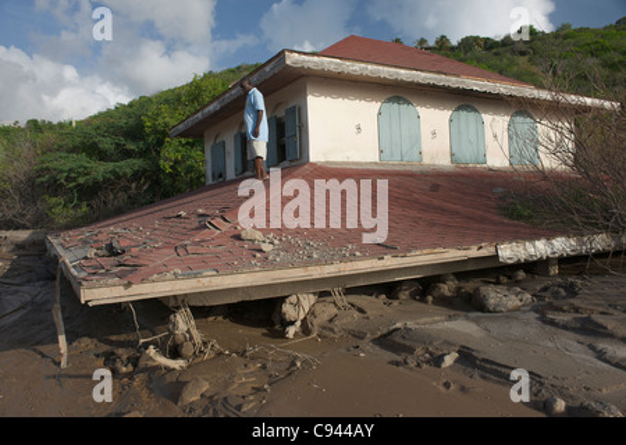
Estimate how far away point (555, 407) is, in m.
3.14
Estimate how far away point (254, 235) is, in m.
5.11
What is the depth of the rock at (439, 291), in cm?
596.5
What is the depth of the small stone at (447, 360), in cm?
399.0
